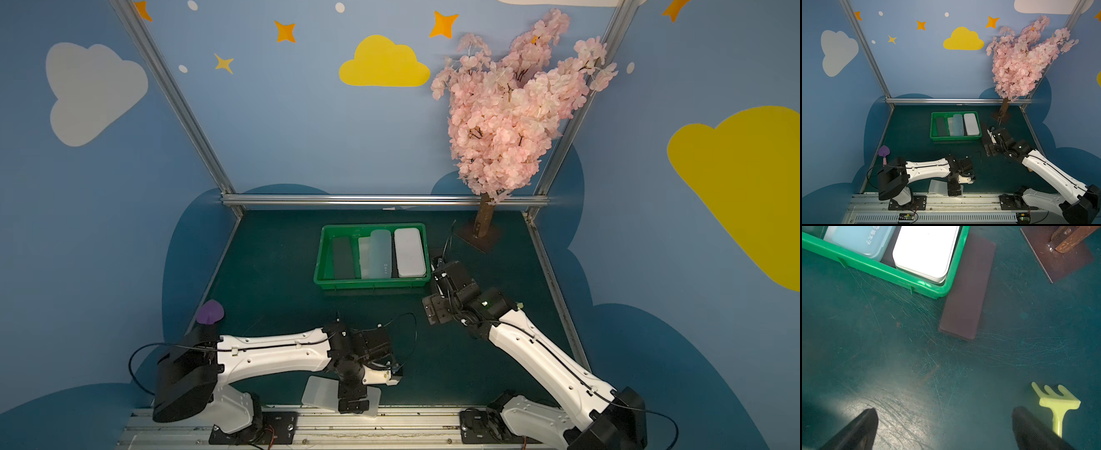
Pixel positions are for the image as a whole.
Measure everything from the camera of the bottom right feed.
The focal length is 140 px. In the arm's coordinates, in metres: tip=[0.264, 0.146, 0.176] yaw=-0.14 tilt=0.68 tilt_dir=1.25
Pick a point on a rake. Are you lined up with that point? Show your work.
Rake: pixel (1057, 403)
Where the gripper would land if lowered straight down: (929, 389)
Offset right in the image ≈ 0.220 m
Offset up in the image ≈ -0.022 m
Image right, in the arm's axes = (cos(yaw), sin(yaw)) = (cos(-0.14), sin(-0.14)) = (0.990, -0.140)
Image up, in the arm's axes = (-sin(yaw), cos(yaw)) = (0.140, 0.990)
Move = offset right · image right + offset up · image up = 0.220 · (0.990, -0.140) + (-0.022) · (0.140, 0.990) = (0.215, -0.053) m
New position = tip + move = (0.264, 0.146) + (0.215, -0.053) = (0.479, 0.093) m
Distance to move = √(0.215² + (-0.053)²) = 0.221 m
Lined up (within 0.02 m)? 0.221 ≥ 0.02, so no
